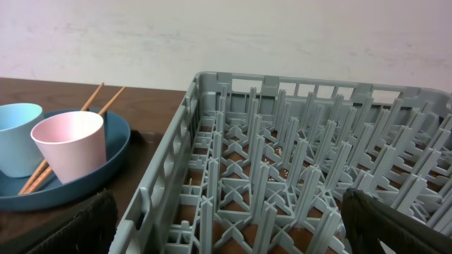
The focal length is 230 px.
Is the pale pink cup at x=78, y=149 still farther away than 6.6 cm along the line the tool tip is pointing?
yes
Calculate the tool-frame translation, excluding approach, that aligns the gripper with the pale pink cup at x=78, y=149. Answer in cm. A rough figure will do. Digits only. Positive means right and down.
-17, 6
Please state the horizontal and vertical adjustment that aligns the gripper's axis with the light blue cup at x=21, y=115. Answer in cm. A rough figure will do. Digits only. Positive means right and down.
-28, 5
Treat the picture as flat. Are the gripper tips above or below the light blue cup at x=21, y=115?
below
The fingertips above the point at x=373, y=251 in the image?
yes
